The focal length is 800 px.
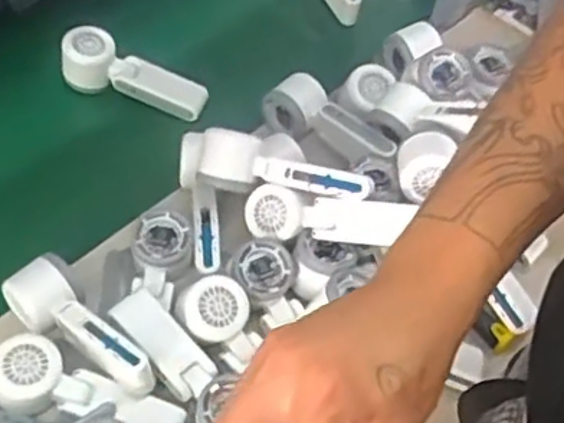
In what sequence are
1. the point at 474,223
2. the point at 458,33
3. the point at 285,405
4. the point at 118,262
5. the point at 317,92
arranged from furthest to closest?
the point at 458,33, the point at 317,92, the point at 118,262, the point at 474,223, the point at 285,405

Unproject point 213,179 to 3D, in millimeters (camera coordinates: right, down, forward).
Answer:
(-65, -31, 767)

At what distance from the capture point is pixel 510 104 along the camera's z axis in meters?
0.46

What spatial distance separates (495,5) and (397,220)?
0.47 metres

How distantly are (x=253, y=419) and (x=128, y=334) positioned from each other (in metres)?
0.34

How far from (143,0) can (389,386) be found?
828 mm

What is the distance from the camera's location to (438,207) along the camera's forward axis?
436mm

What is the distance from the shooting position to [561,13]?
47.1cm

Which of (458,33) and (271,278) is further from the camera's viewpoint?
(458,33)

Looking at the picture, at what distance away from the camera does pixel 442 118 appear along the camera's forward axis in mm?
775

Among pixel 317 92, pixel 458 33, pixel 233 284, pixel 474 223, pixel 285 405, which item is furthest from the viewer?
pixel 458 33

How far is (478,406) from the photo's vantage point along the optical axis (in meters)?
0.53

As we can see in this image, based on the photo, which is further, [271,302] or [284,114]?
[284,114]

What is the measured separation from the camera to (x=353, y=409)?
1.164 ft

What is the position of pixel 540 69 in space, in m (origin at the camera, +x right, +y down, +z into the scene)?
(0.146, -0.080, 0.457)

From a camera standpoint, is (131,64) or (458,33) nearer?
(131,64)

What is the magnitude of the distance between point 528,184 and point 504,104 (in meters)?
0.05

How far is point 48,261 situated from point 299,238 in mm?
231

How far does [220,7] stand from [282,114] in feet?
0.94

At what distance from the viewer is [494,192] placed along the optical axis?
42.5 cm

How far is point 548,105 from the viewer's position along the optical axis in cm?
44.6

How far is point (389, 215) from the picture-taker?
0.76 m

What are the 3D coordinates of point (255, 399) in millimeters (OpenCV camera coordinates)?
(-12, 87, 370)
